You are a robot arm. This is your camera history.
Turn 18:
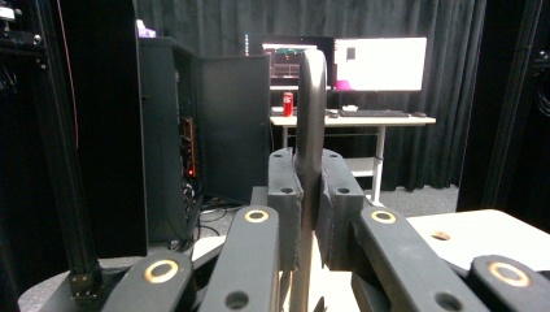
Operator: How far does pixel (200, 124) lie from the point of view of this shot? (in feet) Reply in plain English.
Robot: The depth of pixel (200, 124) is 6.6 ft.
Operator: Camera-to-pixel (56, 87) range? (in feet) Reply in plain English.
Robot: The distance between the lens and pixel (56, 87) is 3.4 ft.
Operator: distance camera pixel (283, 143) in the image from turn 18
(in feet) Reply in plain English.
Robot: The depth at pixel (283, 143) in the image from turn 18 is 6.5 ft.
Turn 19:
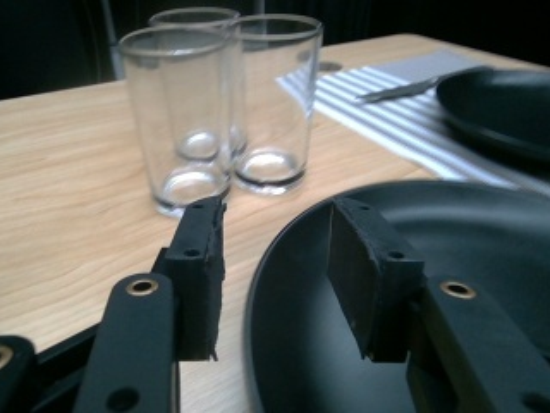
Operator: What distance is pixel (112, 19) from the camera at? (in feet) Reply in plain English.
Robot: From where the picture was taken, pixel (112, 19) is about 5.1 ft away.
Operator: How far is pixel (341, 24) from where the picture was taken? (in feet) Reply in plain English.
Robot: The estimated depth of pixel (341, 24) from the camera is 8.0 ft.
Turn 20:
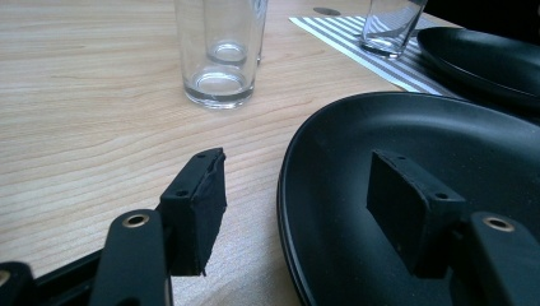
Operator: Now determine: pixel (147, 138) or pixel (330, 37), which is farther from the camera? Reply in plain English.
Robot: Of pixel (147, 138) and pixel (330, 37), the one farther from the camera is pixel (330, 37).
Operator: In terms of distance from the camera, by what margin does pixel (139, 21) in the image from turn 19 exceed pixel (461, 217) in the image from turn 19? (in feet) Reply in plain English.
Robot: With pixel (461, 217) in the image from turn 19 set to zero depth, pixel (139, 21) in the image from turn 19 sits at 5.1 ft.
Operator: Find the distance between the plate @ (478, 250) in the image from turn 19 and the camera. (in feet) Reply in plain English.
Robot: The plate @ (478, 250) in the image from turn 19 is at a depth of 0.7 ft.
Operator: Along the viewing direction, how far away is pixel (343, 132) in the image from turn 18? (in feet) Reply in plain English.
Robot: Measured from the camera, pixel (343, 132) in the image from turn 18 is 7.3 ft away.
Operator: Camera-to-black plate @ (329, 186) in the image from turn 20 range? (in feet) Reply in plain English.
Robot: The depth at the black plate @ (329, 186) in the image from turn 20 is 0.5 ft.
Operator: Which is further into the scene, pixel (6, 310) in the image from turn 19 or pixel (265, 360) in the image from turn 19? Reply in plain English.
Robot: Of the two, pixel (6, 310) in the image from turn 19 and pixel (265, 360) in the image from turn 19, the farther is pixel (6, 310) in the image from turn 19.
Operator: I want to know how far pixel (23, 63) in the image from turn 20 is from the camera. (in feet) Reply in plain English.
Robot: The depth of pixel (23, 63) in the image from turn 20 is 0.7 ft.
